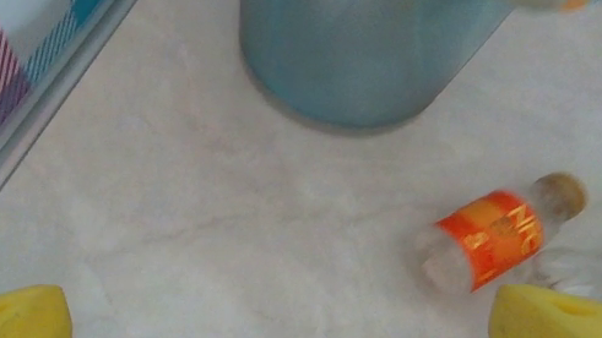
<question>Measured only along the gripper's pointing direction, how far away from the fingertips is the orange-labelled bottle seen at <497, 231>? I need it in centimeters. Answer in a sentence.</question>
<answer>For the fingertips to be even with the orange-labelled bottle seen at <497, 231>, the arm must advance 21.7 cm.</answer>
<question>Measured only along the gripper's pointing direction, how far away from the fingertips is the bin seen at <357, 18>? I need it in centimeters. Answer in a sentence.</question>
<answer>For the fingertips to be even with the bin seen at <357, 18>, the arm must advance 23.4 cm.</answer>
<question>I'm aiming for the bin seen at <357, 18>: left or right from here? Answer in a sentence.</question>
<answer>To center on the bin seen at <357, 18>, the arm must translate right.</answer>
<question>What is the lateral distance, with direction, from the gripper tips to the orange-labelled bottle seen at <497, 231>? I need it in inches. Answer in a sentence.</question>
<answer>Taken left-right from the claw, the orange-labelled bottle seen at <497, 231> is located 6.5 in right.</answer>
